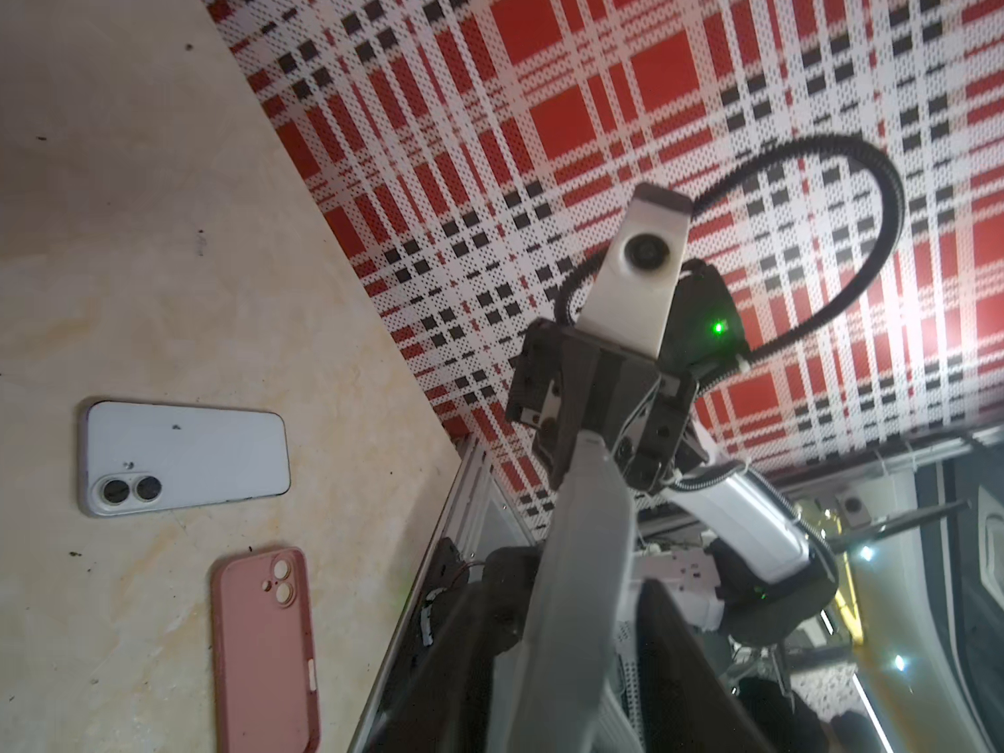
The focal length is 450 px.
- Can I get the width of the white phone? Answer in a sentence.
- The physical width of the white phone comes out to 0.069 m.
